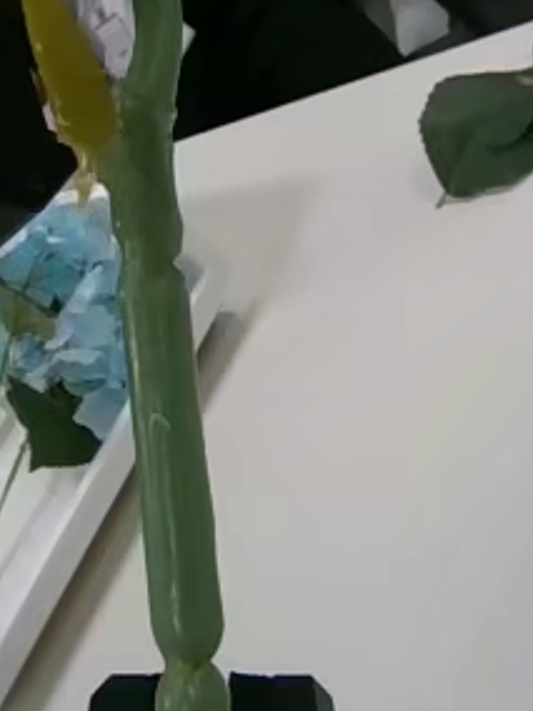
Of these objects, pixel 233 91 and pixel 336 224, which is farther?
pixel 233 91

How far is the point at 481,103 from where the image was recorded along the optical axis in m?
0.550

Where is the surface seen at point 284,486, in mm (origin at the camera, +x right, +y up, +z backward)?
(9, -68, -540)

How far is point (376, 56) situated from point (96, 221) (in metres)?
0.850

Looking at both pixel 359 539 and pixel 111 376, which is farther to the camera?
pixel 111 376

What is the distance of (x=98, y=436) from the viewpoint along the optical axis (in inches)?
25.64

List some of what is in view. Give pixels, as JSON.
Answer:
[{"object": "stem", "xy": [171, 461]}]

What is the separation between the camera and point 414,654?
0.418 m

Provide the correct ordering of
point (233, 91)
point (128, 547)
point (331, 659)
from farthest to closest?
point (233, 91)
point (128, 547)
point (331, 659)

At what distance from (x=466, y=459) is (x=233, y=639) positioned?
148mm

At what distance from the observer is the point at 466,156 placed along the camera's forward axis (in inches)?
21.65

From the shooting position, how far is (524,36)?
0.600 meters

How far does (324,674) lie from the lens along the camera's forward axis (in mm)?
448

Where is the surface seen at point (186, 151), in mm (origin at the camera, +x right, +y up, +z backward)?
(-79, 202, -956)

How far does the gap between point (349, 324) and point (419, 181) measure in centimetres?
10.3

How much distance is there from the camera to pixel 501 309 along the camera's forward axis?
486 millimetres

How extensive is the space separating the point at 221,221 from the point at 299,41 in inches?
27.41

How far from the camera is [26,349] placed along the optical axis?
2.290ft
